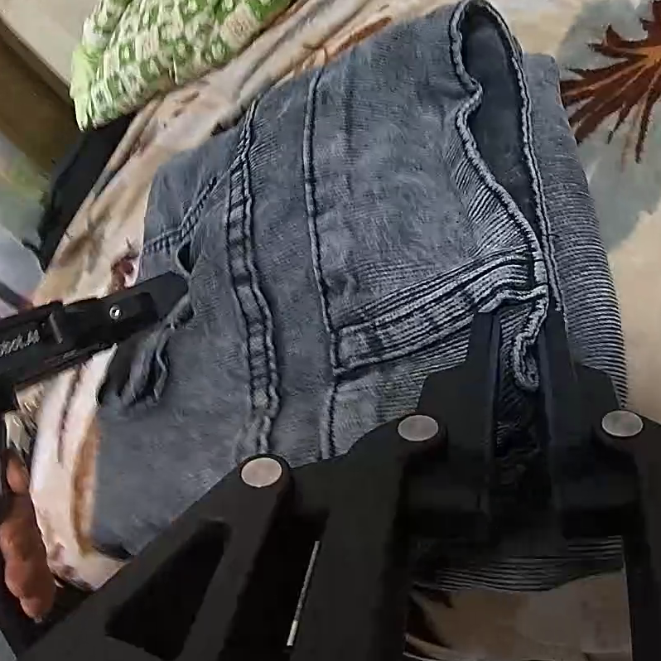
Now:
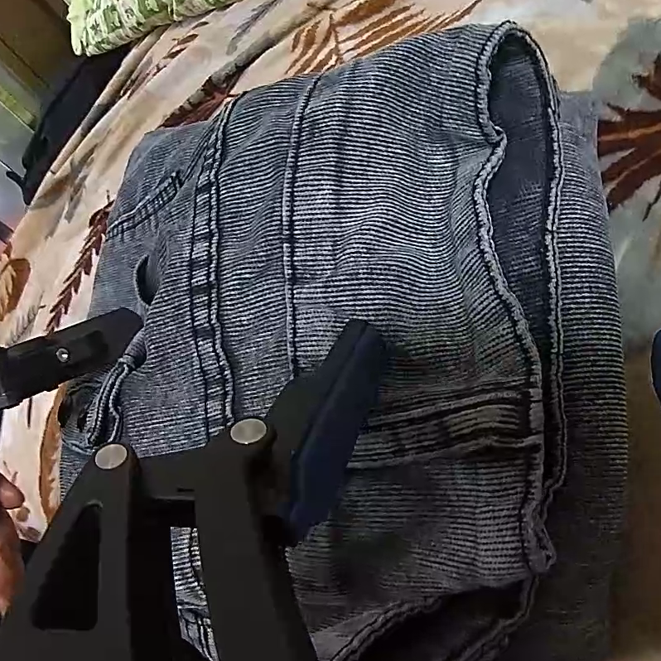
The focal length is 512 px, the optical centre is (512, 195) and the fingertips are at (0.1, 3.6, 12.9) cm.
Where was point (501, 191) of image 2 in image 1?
[482, 125]
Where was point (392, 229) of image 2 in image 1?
[396, 161]
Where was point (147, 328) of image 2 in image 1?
[192, 288]
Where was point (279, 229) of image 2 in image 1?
[301, 174]
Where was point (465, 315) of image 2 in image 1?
[464, 217]
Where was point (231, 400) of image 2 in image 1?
[271, 333]
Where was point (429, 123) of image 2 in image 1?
[418, 84]
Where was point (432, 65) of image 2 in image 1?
[416, 40]
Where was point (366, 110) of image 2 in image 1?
[367, 79]
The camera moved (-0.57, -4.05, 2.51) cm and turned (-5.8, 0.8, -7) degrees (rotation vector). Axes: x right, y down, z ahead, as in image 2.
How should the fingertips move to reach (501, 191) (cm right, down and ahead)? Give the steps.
In image 1: (482, 125)
Lens distortion: small
Without the rotation = (482, 125) rotated by (5.8, -0.8, 7) degrees = (486, 68)
Shift in y = 68 - 191 = -123 px
Pixels from centre = 68 - 195 = -127 px
Depth = (focal length * move down - pixels from centre * move ahead) / shift = (512 * (-4.05) - (-127) * 2.51) / (-123) = (-2073.6 - (-318.77)) / (-123) = -1754.83 / (-123) = 14.3 cm
Right of the camera = (x - centre x) * depth / focal length = (501 - 512) * 14.3 / 512 = -0.3 cm
Down from the camera = (y - centre y) * depth / focal length = (191 - 195) * 14.3 / 512 = -0.1 cm
From the fingertips = (right, down, depth) - fingertips = (-0.3, -0.1, 14.3) - (0.1, 3.6, 12.9) = (-0.4, -3.7, 1.4) cm
Would the fingertips close on that exact spot? no
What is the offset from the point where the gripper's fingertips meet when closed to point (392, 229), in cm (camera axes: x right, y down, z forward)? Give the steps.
In image 1: (396, 161)
Lens distortion: small
Without the rotation = (396, 161) rotated by (5.8, -0.8, 7) degrees = (395, 94)
Shift in y = 94 - 229 = -135 px
Pixels from centre = 94 - 195 = -101 px
Depth = (focal length * move down - pixels from centre * move ahead) / shift = (512 * (-4.05) - (-101) * 2.51) / (-135) = (-2073.6 - (-253.51)) / (-135) = -1820.09 / (-135) = 13.5 cm
Right of the camera = (x - centre x) * depth / focal length = (392 - 512) * 13.5 / 512 = -3.2 cm
Down from the camera = (y - centre y) * depth / focal length = (229 - 195) * 13.5 / 512 = 0.9 cm
From the fingertips = (right, down, depth) - fingertips = (-3.2, 0.9, 13.5) - (0.1, 3.6, 12.9) = (-3.3, -2.7, 0.6) cm
Would the fingertips close on that exact spot? no
